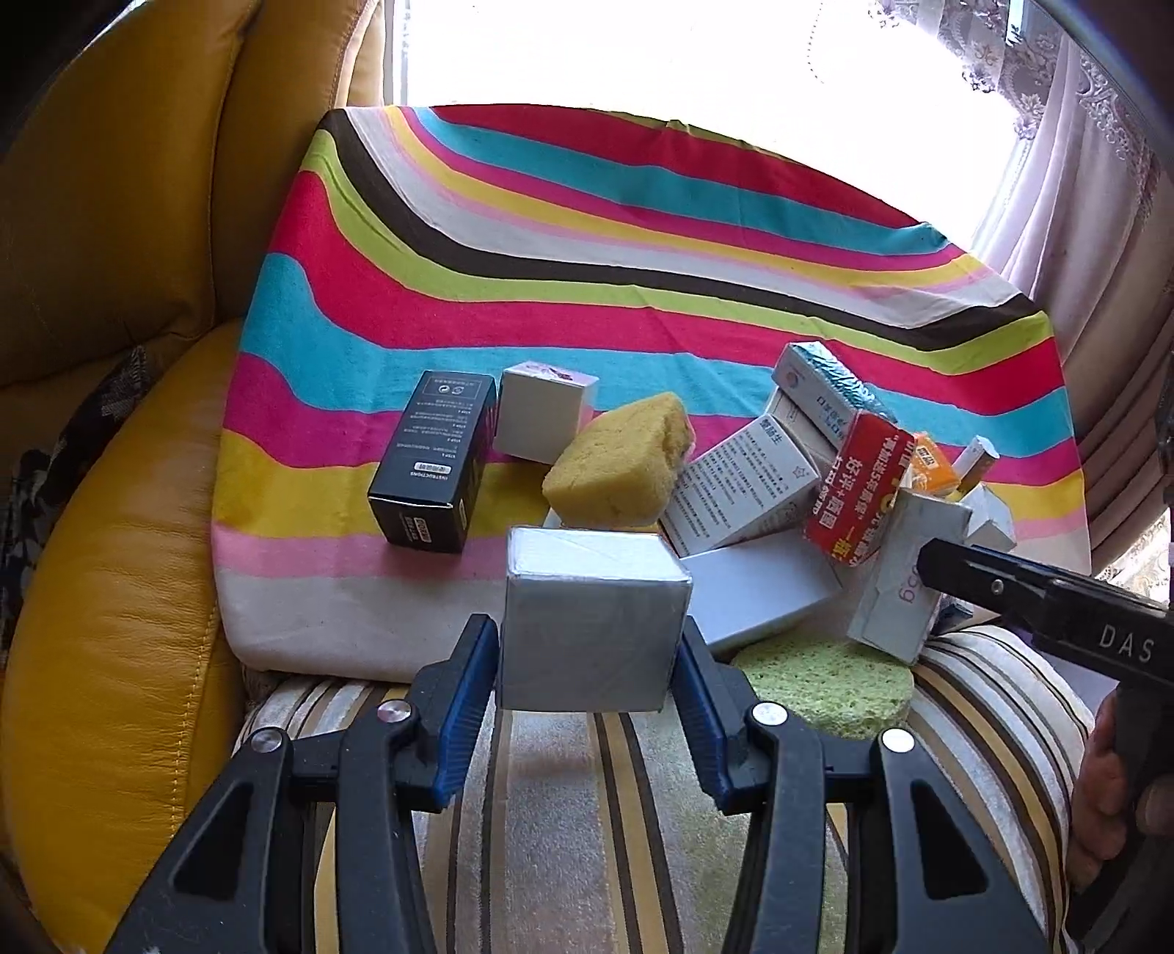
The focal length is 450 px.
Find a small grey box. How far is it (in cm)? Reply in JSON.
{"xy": [596, 604], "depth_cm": 9.9}
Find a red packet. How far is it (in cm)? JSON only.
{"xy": [858, 492], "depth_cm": 14.5}
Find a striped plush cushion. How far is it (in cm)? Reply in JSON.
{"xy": [580, 836], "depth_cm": 9.9}
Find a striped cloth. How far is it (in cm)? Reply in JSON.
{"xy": [650, 256], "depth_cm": 42.3}
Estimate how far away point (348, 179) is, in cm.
23.7
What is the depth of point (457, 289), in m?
0.332
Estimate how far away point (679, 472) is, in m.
0.189
